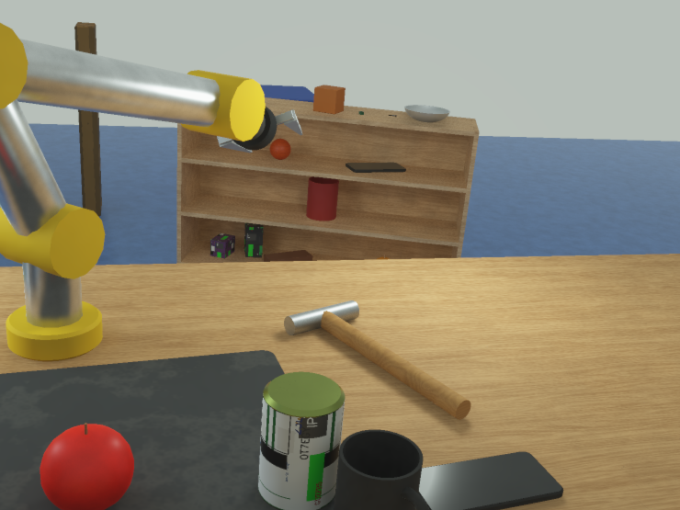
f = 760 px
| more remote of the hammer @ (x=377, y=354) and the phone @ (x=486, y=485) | The hammer |
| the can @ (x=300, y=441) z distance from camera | 0.662m |
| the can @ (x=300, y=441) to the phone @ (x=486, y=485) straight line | 0.204m |
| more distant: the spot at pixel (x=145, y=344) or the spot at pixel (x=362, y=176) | The spot at pixel (x=362, y=176) |
